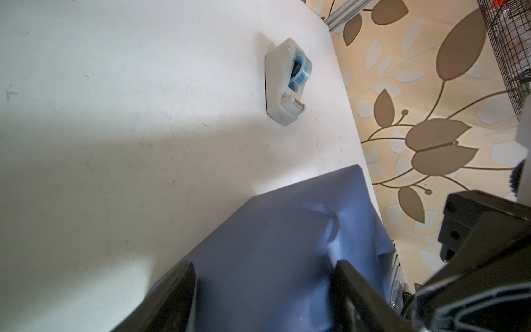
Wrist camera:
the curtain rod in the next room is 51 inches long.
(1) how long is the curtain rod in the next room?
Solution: 51 inches
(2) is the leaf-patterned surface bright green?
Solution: no, it's beige and brown
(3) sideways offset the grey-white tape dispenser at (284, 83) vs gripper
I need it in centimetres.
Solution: right: 3.0
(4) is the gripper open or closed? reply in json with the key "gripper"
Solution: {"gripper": "open"}
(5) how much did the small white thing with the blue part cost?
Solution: can't tell from a photo
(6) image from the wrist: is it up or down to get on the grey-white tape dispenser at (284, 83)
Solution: up
